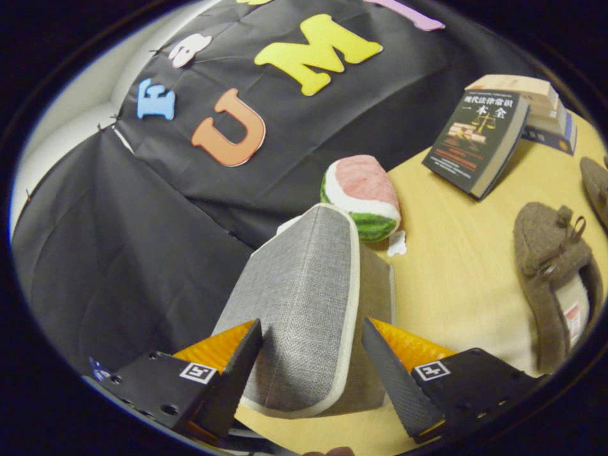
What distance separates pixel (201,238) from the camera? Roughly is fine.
around 90 centimeters
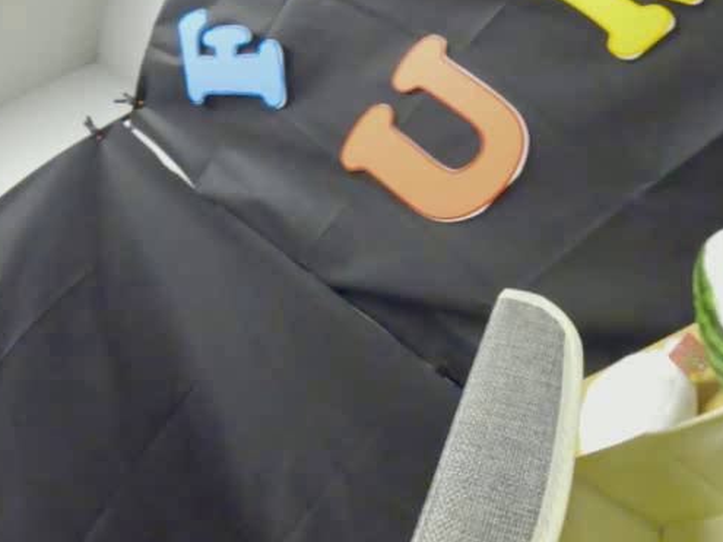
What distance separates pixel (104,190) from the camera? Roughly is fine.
around 110 centimeters
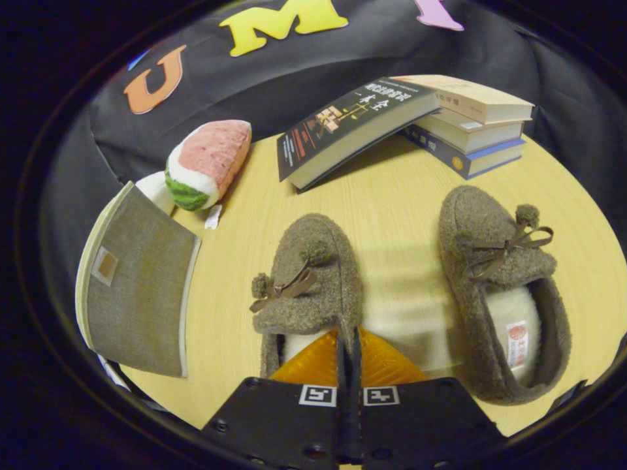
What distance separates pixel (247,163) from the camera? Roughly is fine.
around 47 centimeters
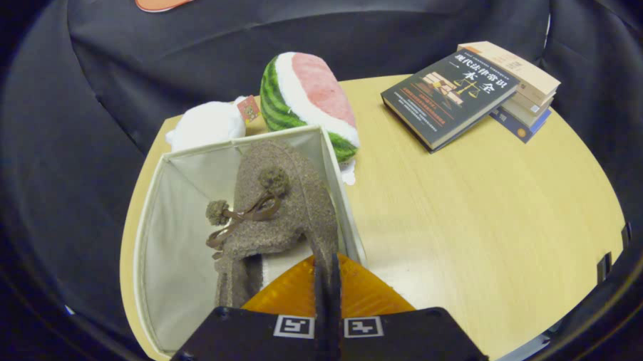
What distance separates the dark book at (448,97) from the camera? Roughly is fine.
around 37 centimeters
